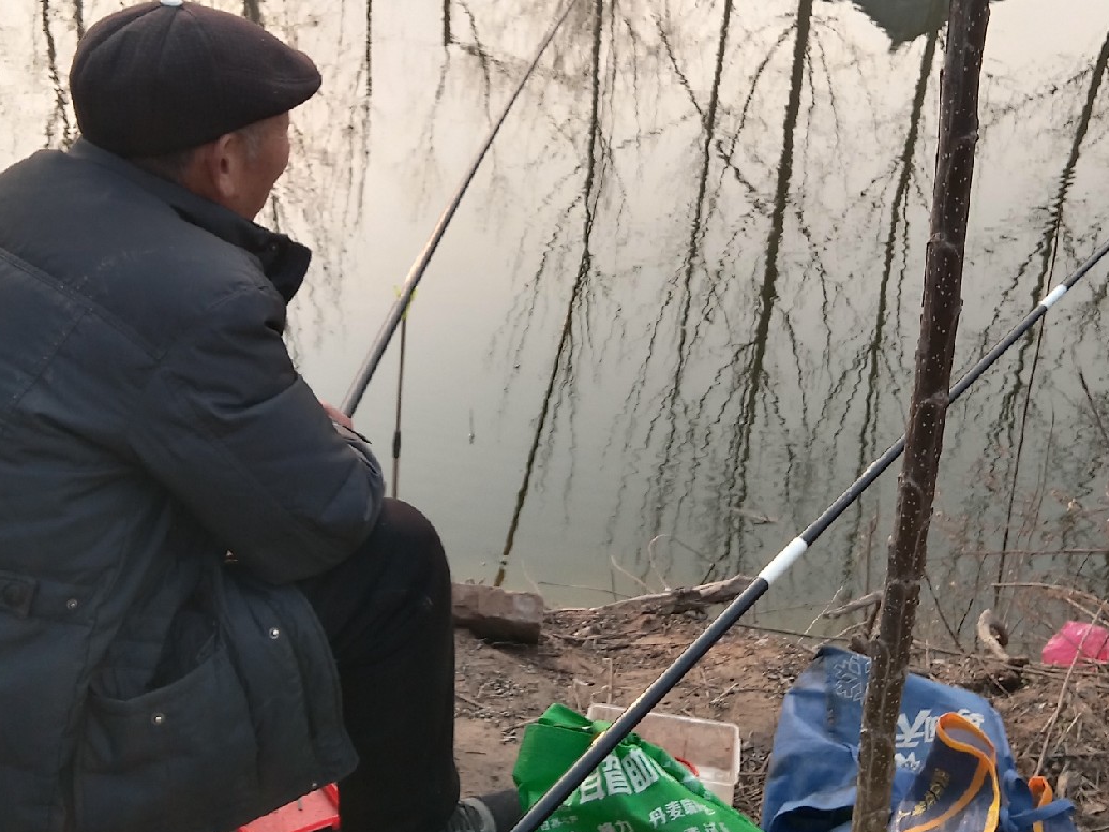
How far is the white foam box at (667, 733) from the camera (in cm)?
250.6
